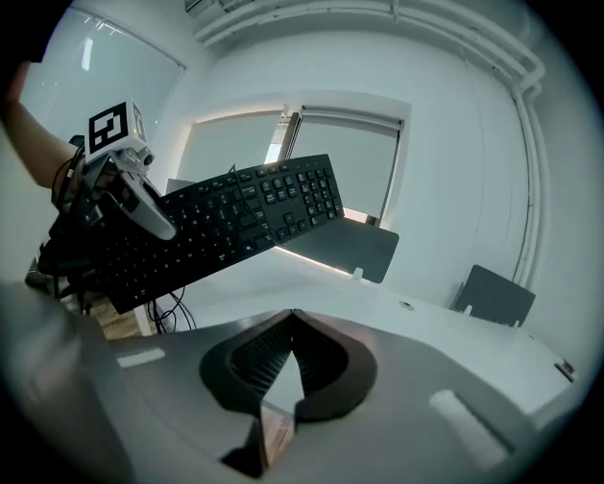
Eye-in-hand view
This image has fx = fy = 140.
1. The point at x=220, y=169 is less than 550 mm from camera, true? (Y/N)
N.
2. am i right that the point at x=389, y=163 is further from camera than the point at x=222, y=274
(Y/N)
Y.
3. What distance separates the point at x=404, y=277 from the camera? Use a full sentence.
Looking through the camera, the point at x=404, y=277 is about 624 mm away.
